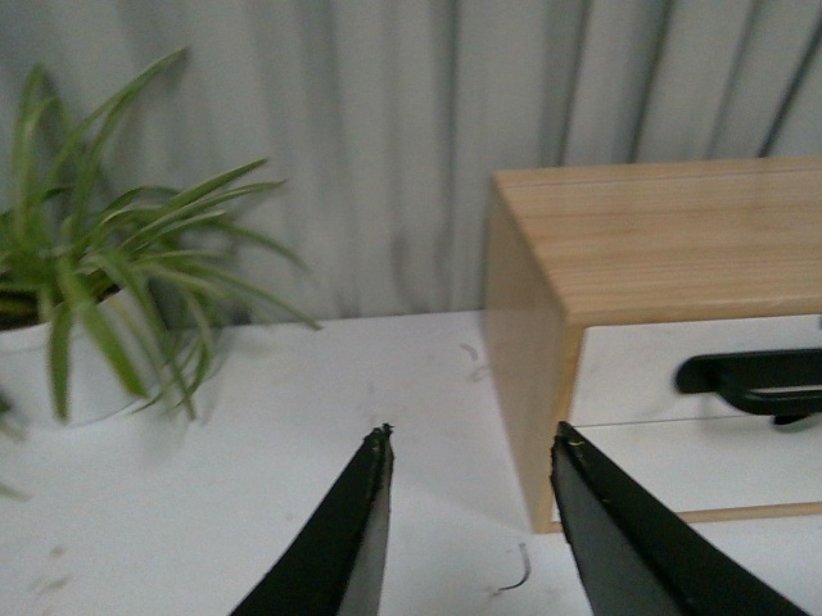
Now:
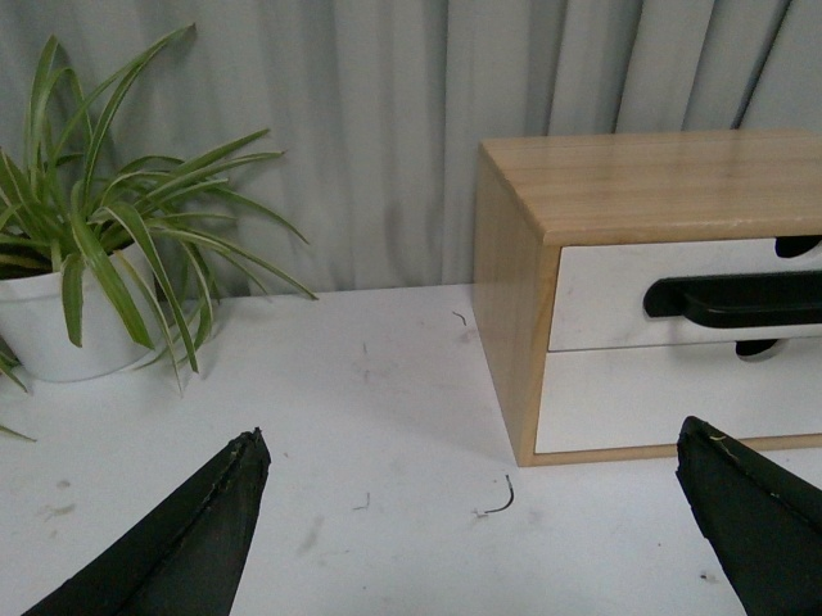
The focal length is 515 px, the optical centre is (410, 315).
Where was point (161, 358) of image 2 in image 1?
[158, 401]
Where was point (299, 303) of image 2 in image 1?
[302, 334]
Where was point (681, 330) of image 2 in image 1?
[713, 405]
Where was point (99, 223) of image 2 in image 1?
[89, 272]
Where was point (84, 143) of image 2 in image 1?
[74, 174]
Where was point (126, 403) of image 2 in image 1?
[123, 453]
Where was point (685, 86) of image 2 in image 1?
[712, 109]
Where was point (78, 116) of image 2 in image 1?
[67, 148]
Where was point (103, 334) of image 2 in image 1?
[97, 380]
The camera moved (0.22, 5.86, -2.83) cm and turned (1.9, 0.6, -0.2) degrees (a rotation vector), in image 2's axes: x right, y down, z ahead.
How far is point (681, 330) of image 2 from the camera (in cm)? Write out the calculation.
Match in image 1: (713, 405)
Lens distortion: small
Without the rotation = (713, 405) rotated by (-1.9, -0.6, 0.2) degrees = (707, 423)
Disparity in y = 423 - 330 = 93 px
Pixels from centre = 423 - 315 = 108 px
Depth = (focal length * move down - pixels from centre * move ahead) / disparity = (515 * 5.86 - 108 * (-2.83)) / 93 = (3017.9 - (-305.64)) / 93 = 3323.54 / 93 = 35.7 cm
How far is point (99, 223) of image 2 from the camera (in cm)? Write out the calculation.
Match in image 1: (89, 272)
Lens distortion: small
Without the rotation = (89, 272) rotated by (-1.9, -0.6, 0.2) degrees = (82, 288)
Disparity in y = 288 - 223 = 65 px
Pixels from centre = 288 - 315 = -27 px
Depth = (focal length * move down - pixels from centre * move ahead) / disparity = (515 * 5.86 - (-27) * (-2.83)) / 65 = (3017.9 - 76.41) / 65 = 2941.49 / 65 = 45.3 cm
